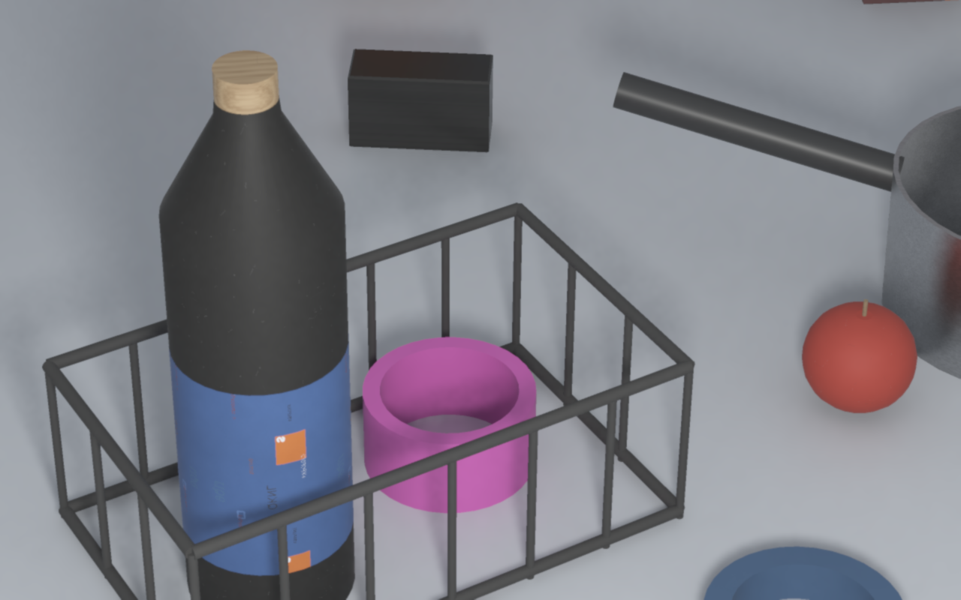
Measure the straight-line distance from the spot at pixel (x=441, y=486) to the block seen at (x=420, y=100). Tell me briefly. About 0.4 m.
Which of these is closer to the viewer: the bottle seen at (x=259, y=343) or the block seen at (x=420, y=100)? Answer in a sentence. The bottle is the nearer one.
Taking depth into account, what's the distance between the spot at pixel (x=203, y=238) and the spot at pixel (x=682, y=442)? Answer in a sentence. They're about 0.3 m apart.
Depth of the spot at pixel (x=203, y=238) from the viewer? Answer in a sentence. It's 1.2 m away.
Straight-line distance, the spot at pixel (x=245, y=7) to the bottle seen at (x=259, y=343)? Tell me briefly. ~0.7 m
